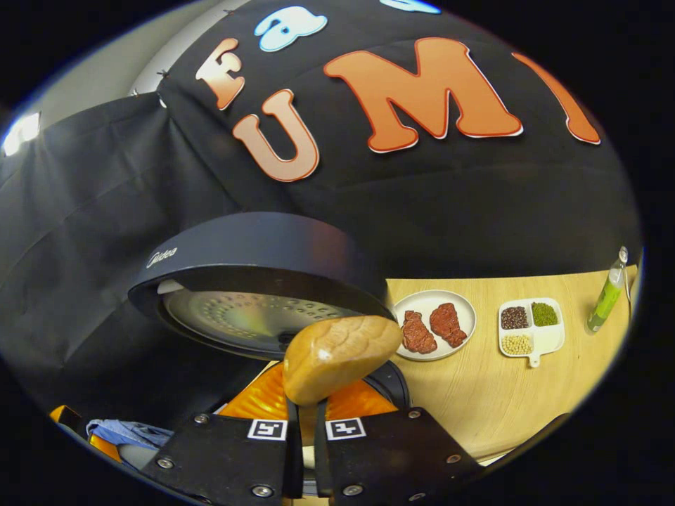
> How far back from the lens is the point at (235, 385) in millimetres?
About 789 mm from the camera.
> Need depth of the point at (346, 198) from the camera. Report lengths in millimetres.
I'd say 615 mm.
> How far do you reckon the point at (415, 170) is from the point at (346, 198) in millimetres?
Around 218 mm.
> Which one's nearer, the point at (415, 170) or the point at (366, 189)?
Should be the point at (415, 170).
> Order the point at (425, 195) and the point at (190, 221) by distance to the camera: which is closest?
I'd say the point at (425, 195).
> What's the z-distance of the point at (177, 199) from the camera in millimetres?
The depth is 692 mm.
